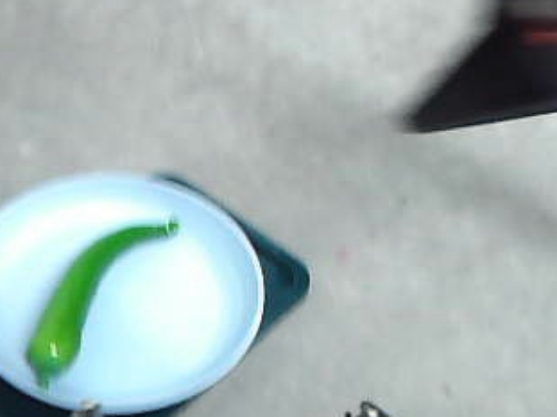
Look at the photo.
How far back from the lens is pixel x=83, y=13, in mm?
Its depth is about 816 millimetres.
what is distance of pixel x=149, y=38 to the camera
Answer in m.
0.802 metres.
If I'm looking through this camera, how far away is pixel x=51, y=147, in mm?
Around 669 millimetres.
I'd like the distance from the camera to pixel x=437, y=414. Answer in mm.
541 millimetres, roughly.
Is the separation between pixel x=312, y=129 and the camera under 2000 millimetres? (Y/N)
Y
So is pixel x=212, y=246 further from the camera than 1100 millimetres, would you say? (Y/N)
N
